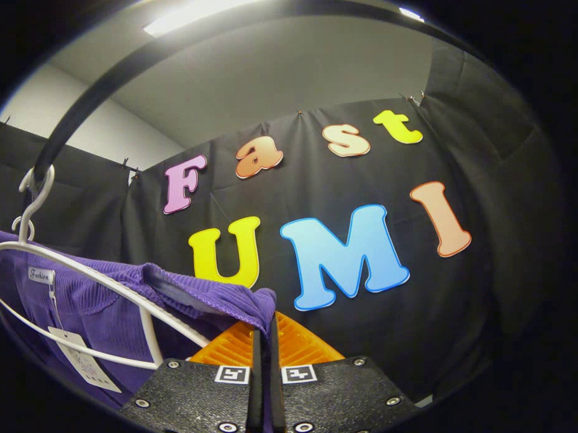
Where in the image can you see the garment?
(100, 315)

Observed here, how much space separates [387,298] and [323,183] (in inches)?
17.50

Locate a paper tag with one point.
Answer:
[84, 366]

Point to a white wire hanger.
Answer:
(72, 285)

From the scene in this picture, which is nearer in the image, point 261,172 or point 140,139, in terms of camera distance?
point 261,172

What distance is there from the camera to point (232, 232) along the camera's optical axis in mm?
660

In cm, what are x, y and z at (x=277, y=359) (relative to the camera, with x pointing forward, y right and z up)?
(7.3, -0.3, -7.9)

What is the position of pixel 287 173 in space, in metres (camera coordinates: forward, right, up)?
(0.720, -0.005, 0.180)

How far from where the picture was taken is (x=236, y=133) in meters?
0.935

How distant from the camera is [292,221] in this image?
1.998 ft

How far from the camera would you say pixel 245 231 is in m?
0.646

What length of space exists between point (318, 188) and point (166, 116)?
2.237 metres

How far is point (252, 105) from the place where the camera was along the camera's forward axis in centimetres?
189.2

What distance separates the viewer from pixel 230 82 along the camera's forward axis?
149.3 cm

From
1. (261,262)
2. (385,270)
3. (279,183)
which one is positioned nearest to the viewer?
(385,270)

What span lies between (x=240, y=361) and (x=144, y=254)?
890 millimetres

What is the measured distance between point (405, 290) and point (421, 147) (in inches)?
24.28

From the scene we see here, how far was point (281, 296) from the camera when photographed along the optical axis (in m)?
0.502

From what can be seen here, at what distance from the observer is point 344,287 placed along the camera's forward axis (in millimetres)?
473

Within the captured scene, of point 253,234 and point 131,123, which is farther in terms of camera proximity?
point 131,123
